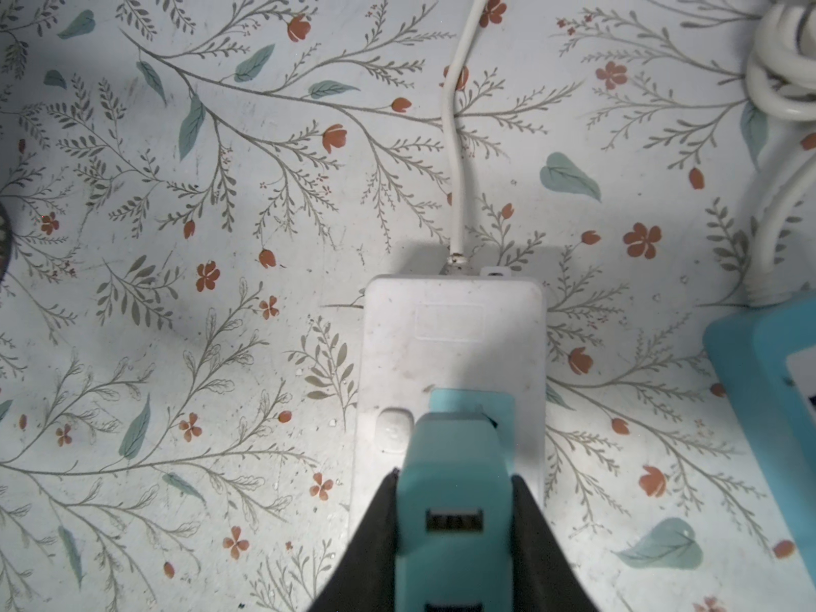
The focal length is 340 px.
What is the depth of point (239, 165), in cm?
20.5
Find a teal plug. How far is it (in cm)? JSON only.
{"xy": [455, 481], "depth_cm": 7.4}
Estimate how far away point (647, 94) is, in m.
0.169
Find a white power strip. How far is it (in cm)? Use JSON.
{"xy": [455, 332], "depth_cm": 14.1}
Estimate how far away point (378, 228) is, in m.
0.186
